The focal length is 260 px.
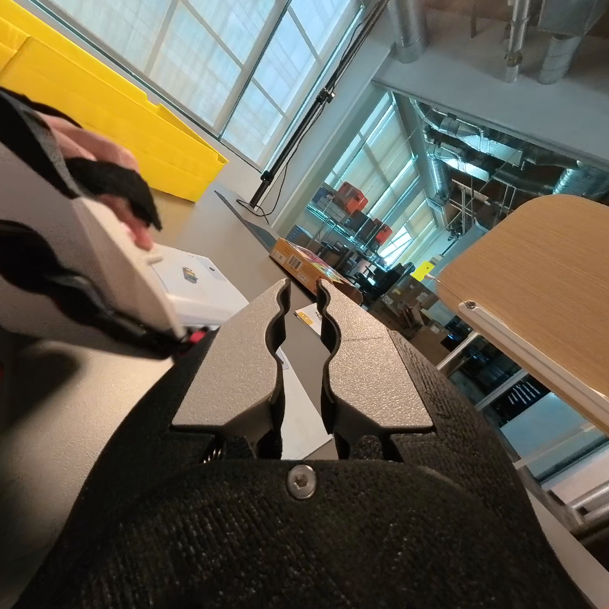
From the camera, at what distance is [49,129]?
3.98 inches

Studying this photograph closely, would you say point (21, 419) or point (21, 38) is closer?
point (21, 419)

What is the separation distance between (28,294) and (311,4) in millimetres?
3910

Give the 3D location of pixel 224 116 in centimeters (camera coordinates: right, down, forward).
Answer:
(-86.3, -202.7, 275.2)

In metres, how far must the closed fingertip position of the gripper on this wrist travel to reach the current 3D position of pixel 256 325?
0.062

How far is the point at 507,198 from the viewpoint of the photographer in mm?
4302

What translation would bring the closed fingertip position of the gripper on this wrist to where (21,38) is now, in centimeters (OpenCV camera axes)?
(-38.2, -34.6, 19.2)

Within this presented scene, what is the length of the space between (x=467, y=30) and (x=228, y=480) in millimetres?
4047

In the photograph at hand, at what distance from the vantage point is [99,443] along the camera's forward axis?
12.0 centimetres

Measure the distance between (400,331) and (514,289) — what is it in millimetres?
2606

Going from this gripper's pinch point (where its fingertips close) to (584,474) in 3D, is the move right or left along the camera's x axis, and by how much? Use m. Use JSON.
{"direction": "right", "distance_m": 3.009}

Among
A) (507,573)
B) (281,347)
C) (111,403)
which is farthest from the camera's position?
(281,347)

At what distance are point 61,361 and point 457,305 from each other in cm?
42.9

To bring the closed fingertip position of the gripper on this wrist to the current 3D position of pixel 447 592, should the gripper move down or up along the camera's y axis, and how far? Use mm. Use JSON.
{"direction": "down", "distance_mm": 56}

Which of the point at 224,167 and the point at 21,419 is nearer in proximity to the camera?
the point at 21,419

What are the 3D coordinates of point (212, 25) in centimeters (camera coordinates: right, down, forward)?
(-80.5, -244.3, 224.0)

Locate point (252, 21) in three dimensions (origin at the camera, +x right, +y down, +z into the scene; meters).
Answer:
(-0.481, -2.644, 2.386)

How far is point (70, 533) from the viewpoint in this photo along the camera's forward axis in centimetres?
4.7

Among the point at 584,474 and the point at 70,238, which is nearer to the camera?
the point at 70,238

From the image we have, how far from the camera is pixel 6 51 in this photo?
13.43 inches

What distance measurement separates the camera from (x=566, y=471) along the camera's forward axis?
2813mm

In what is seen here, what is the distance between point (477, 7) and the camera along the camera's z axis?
2361 millimetres

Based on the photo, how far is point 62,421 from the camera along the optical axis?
117 mm

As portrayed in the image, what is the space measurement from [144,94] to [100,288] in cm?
59.9

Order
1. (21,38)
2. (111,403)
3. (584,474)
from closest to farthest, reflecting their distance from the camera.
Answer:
(111,403) → (21,38) → (584,474)

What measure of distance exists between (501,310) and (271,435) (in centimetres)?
34.8

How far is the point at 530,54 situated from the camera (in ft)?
7.141
